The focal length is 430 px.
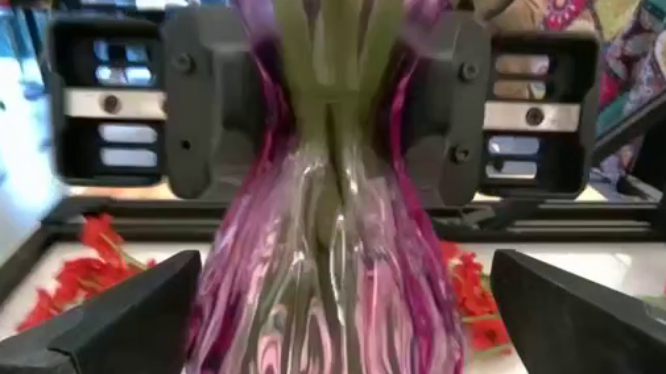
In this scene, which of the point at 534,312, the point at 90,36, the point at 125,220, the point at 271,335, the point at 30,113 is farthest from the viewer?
the point at 30,113

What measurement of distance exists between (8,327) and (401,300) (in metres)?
0.408

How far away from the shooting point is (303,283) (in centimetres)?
6.9

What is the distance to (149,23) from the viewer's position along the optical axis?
0.143 metres

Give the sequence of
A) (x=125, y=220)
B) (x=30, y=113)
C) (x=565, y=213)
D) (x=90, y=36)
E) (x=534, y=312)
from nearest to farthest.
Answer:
1. (x=534, y=312)
2. (x=90, y=36)
3. (x=125, y=220)
4. (x=565, y=213)
5. (x=30, y=113)

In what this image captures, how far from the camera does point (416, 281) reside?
72 millimetres

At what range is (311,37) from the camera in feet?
0.209

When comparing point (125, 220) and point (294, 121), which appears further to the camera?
point (125, 220)

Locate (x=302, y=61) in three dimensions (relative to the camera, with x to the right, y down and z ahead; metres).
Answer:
(-0.005, -0.019, 0.065)

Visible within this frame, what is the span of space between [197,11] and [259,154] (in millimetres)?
77

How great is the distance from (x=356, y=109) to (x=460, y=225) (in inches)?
17.73

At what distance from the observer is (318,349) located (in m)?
0.069

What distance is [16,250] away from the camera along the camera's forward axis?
411 mm

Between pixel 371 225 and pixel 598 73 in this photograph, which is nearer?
pixel 371 225

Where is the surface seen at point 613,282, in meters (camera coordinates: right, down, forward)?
(0.286, 0.098, 0.446)

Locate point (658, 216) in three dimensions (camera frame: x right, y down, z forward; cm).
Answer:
(38.4, 3.5, 52.1)

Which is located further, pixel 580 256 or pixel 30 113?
pixel 30 113

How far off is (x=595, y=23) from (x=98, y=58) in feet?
10.312

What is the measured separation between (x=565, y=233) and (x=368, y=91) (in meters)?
0.515

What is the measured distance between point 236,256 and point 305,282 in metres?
0.015

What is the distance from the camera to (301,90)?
0.068 m

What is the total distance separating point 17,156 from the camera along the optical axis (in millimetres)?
2488

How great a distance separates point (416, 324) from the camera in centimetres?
7.2
